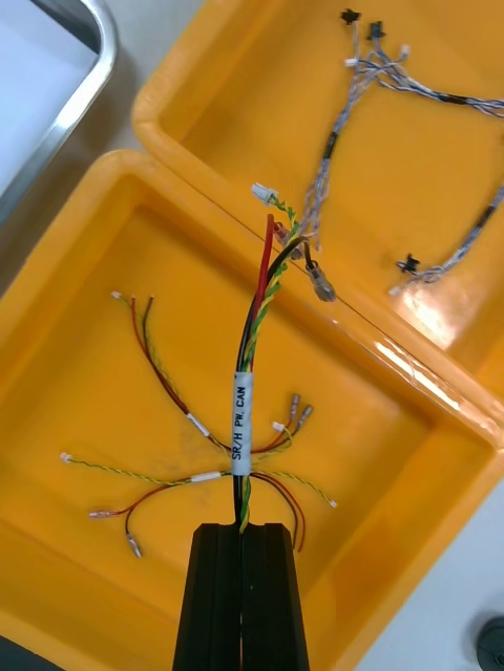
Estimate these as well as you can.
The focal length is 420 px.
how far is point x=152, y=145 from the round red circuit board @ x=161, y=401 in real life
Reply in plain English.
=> This image doesn't seem to have a round red circuit board in it.
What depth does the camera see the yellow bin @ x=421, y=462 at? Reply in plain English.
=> Along the camera's viewing axis, the yellow bin @ x=421, y=462 is 34.5 cm out.
